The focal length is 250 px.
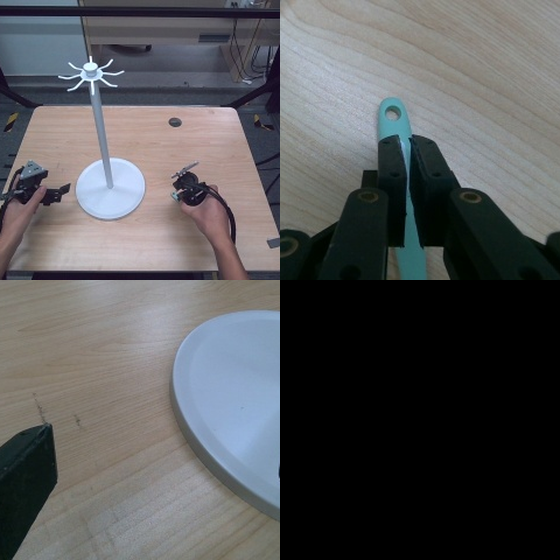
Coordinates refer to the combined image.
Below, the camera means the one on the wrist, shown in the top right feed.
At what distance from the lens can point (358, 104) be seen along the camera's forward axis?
12.8 centimetres

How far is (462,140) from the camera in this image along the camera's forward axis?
0.138 m

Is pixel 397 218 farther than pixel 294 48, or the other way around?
pixel 294 48

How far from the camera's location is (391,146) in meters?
0.093

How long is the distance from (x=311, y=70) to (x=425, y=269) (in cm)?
10.7

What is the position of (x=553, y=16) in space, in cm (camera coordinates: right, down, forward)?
(7.6, -7.1, 15.8)

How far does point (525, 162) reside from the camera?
0.144 m

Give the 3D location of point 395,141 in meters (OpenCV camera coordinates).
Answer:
(-0.009, 0.001, 0.096)

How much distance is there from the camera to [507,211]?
0.138 m

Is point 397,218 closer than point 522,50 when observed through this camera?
Yes

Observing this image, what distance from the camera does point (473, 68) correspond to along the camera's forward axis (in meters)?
0.144

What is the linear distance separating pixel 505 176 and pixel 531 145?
0.023m

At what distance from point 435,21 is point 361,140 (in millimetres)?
78

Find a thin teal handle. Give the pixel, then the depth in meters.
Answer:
(393, 113), 0.132 meters

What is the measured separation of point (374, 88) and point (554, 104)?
0.329 ft

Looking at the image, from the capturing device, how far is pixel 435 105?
0.137m

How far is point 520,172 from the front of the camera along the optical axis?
0.142 meters

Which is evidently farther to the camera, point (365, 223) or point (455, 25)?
point (455, 25)
